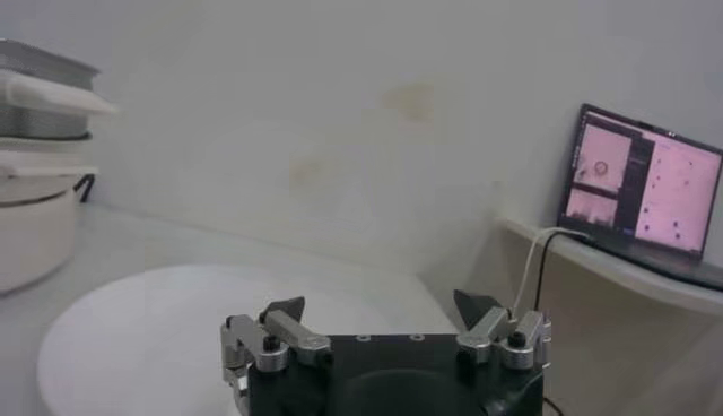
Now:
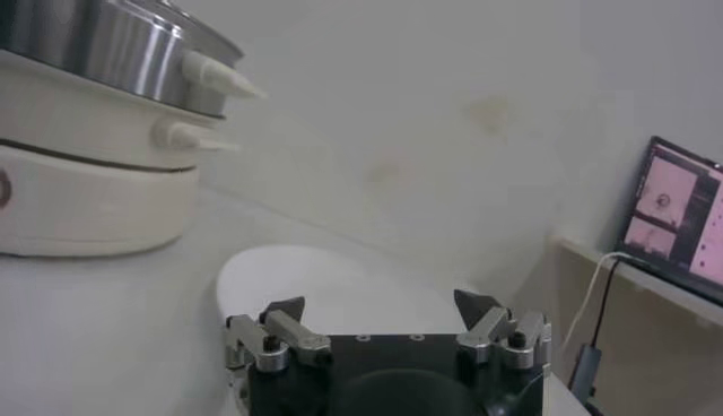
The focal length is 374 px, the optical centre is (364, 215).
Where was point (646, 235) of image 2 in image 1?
[588, 205]
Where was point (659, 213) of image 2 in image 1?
[597, 181]
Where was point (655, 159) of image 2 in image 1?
[588, 128]
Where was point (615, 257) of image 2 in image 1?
[551, 232]
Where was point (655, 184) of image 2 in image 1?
[590, 153]
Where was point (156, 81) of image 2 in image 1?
out of view
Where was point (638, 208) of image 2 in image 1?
[576, 179]
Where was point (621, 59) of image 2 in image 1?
[539, 29]
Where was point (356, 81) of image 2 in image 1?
[265, 83]
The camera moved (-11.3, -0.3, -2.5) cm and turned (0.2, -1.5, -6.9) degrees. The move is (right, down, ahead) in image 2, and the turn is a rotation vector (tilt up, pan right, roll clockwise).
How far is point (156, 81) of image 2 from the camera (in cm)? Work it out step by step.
In image 1: out of view, so can't triangulate
Depth by eye ≈ 30.0 cm
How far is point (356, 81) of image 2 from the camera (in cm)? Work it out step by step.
In image 1: (265, 83)
Lens distortion: small
Without the rotation = (265, 83) rotated by (-0.2, 1.5, 6.9) degrees = (292, 75)
Parallax in x = 292 - 356 = -64 px
Pixels from centre = 292 - 364 = -72 px
Depth = (focal length * move right - pixels from centre * move ahead) / parallax = (374 * (-11.3) - (-72) * (-2.5)) / (-64) = (-4226.2 - 180) / (-64) = -4406.2 / (-64) = 68.8 cm
